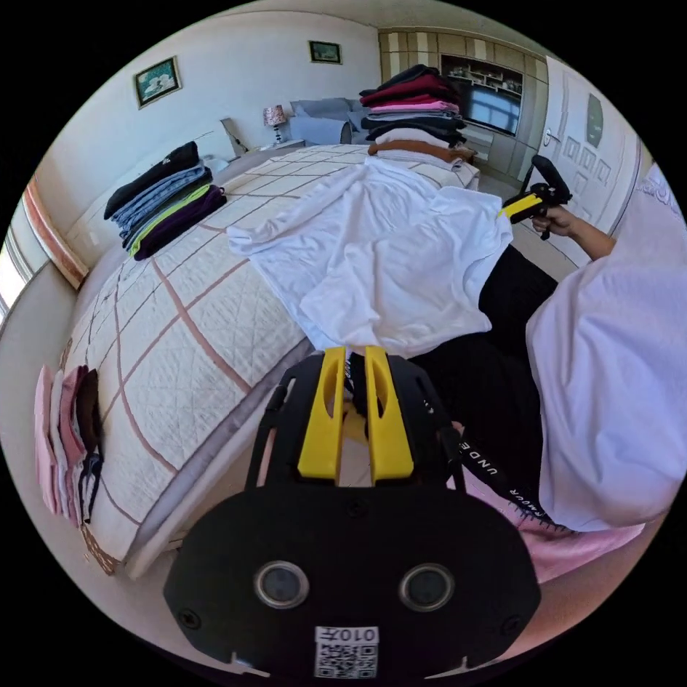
Question: Could you tell me how far apart pixel [259, 325] and pixel [334, 359] really are?
[a] 373 millimeters [b] 181 millimeters
Answer: b

Question: What distance is pixel [281, 328] from the camera at?
[a] 269 millimeters [b] 393 millimeters
Answer: a

Question: Measure how far pixel [275, 405] and pixel [281, 328] are from each other.
[a] 952 millimeters [b] 199 millimeters [c] 436 millimeters [d] 2082 millimeters
Answer: b

Question: depth check: pixel [275, 405] vs pixel [334, 359], which is farther
[a] pixel [275, 405] [b] pixel [334, 359]
Answer: b

Question: Need to know if pixel [222, 241] is further from the camera than pixel [184, 240].
[a] No [b] Yes
Answer: a

